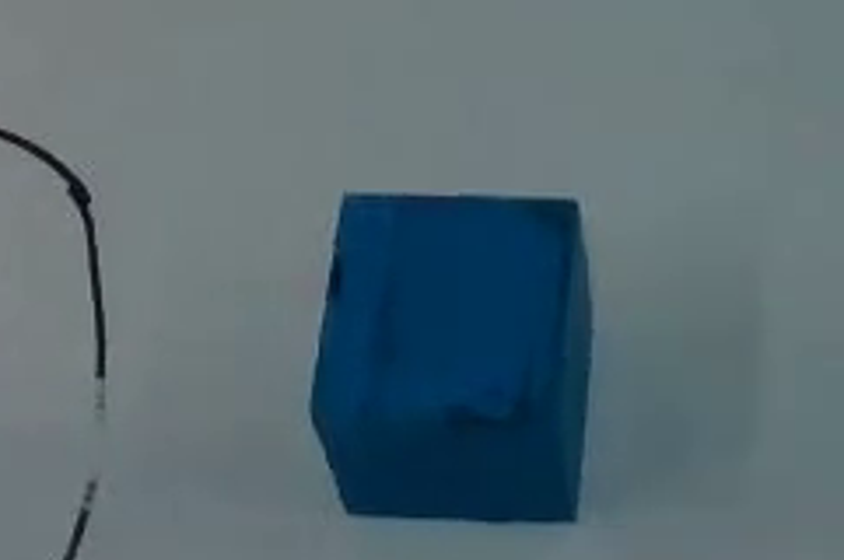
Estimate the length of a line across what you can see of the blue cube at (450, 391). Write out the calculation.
Real size ≈ 6.8 cm
Opposite edges: (448, 518), (455, 196)
Apparent size = √((455 - 448)² + (518 - 196)²) = 322 px
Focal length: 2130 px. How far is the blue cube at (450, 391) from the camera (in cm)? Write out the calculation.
Distance = focal length × real size / apparent size = 2130 × 6.8 / 322 = 45.0 cm
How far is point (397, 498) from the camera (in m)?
0.44
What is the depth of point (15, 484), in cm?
46.6
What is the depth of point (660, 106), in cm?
50.2
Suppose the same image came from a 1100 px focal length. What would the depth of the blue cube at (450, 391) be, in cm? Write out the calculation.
Distance = focal length × real size / apparent size = 1100 × 6.8 / 322 = 23.2 cm
